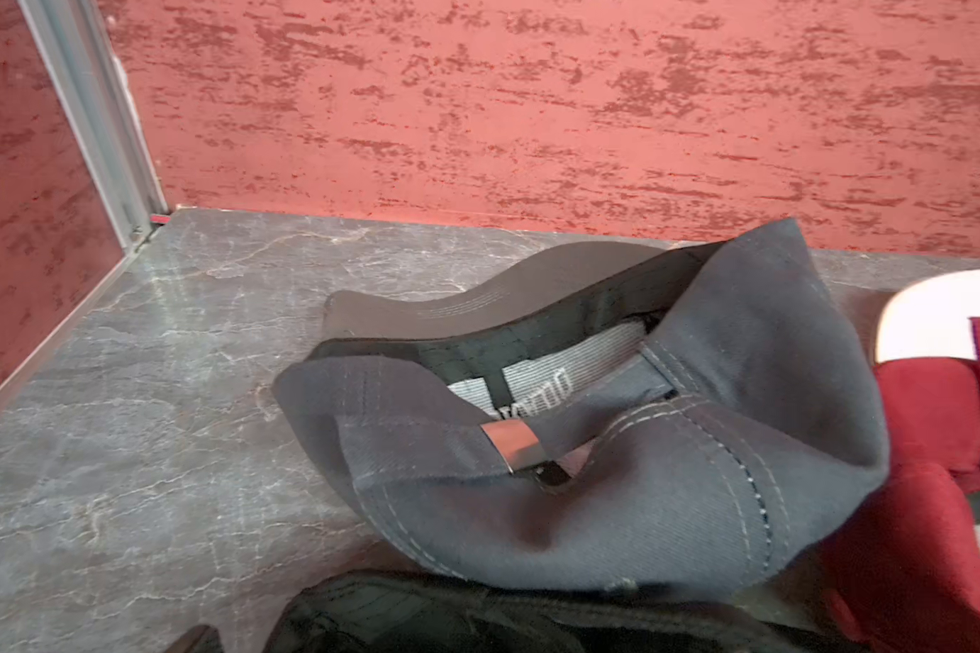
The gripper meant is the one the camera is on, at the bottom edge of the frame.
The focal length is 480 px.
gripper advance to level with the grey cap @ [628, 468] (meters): 0.033
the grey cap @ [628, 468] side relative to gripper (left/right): right
